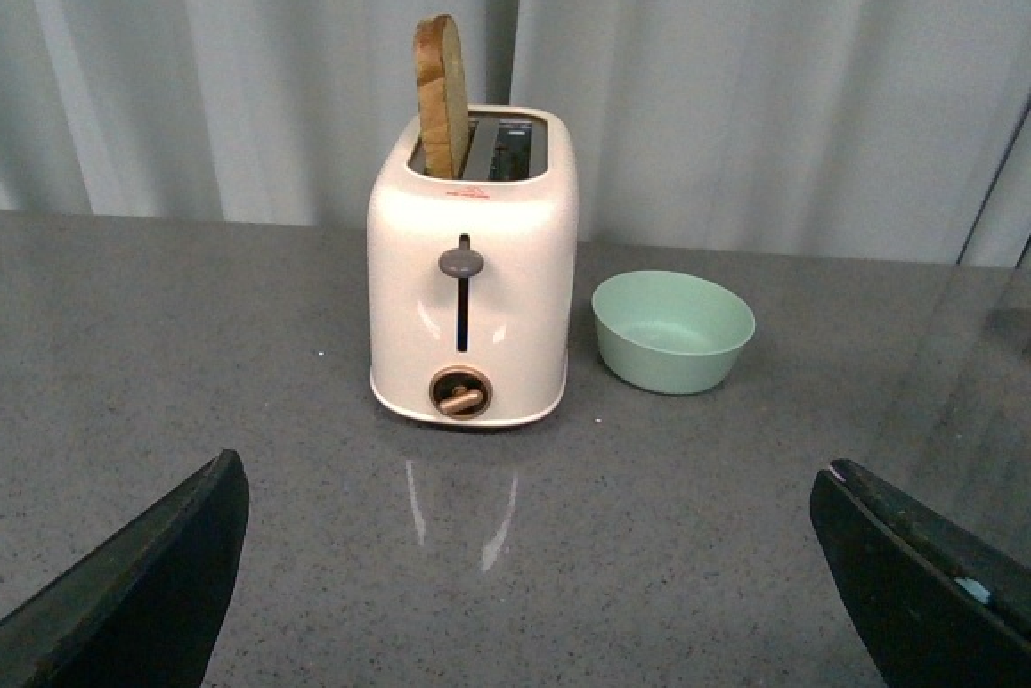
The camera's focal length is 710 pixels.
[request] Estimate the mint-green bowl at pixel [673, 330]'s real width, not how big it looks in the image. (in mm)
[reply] 115
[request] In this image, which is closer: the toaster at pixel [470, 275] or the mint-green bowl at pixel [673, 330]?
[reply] toaster
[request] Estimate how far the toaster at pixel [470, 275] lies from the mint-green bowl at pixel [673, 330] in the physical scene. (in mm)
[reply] 264
